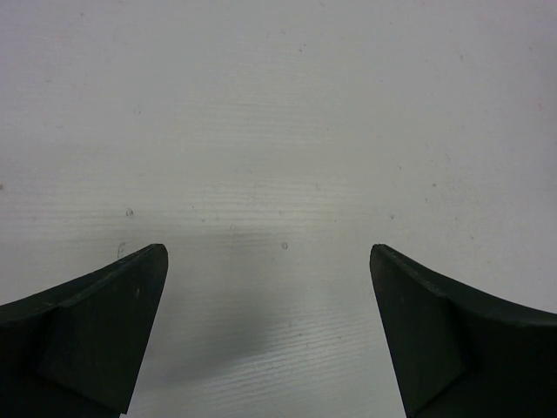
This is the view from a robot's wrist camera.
1. Can you tell me whether point (x=417, y=204) or point (x=31, y=381) is closer to the camera?
point (x=31, y=381)
2. point (x=97, y=124) further than 8.3 centimetres from cam
yes
3. Looking at this photo, is point (x=169, y=25) or point (x=7, y=130) farther from where the picture was taken?
point (x=169, y=25)
